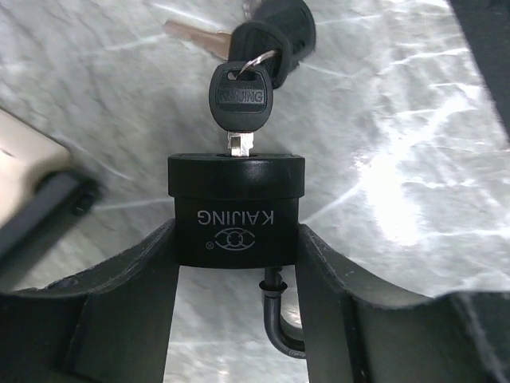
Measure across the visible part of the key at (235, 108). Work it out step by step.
Actual size ~ 2.4 cm
Endpoints: (210, 108), (271, 108)
Size in pixels = 271 - 210 = 61 px
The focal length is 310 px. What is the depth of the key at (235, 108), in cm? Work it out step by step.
Depth = focal length * actual size / size in pixels = 310 * 2.4 / 61 = 12.2 cm
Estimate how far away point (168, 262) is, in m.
0.115
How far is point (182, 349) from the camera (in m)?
0.166
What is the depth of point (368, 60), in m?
0.142
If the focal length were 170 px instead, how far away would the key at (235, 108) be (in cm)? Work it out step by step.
Depth = focal length * actual size / size in pixels = 170 * 2.4 / 61 = 6.7 cm
